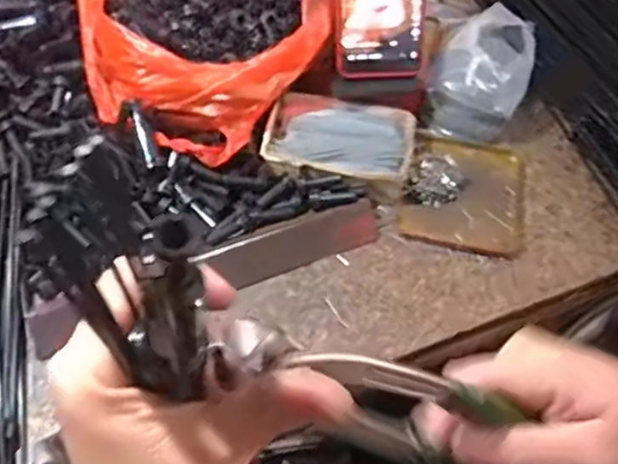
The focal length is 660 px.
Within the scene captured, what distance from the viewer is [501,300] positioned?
1.742 ft

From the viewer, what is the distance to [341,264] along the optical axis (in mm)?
548

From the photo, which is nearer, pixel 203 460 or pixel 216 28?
pixel 203 460

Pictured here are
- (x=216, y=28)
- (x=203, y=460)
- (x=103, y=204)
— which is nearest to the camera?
(x=203, y=460)

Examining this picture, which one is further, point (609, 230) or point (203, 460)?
point (609, 230)

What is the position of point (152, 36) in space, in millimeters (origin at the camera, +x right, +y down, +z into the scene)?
(-135, -169, 562)

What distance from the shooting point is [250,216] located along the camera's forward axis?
555 millimetres

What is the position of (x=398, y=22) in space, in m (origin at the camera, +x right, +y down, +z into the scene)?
(0.079, -0.187, 0.594)

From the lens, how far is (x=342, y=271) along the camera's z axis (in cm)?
54.4

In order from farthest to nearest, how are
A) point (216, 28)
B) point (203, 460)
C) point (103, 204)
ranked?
point (216, 28) → point (103, 204) → point (203, 460)

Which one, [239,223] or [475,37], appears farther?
[475,37]

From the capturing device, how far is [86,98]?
0.59m

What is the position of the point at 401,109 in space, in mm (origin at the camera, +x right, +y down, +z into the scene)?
(85, -113, 609)

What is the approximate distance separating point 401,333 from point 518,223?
15.4 centimetres

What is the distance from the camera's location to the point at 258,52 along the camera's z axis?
1.931ft

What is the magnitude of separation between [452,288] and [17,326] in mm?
341

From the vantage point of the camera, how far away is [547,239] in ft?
1.87

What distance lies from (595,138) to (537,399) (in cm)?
41.1

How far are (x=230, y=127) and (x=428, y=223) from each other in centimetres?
19.1

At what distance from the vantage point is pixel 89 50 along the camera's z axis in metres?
0.58

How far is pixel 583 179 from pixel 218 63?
344 millimetres

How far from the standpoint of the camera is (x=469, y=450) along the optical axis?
0.27 m

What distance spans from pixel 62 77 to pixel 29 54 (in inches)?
1.51
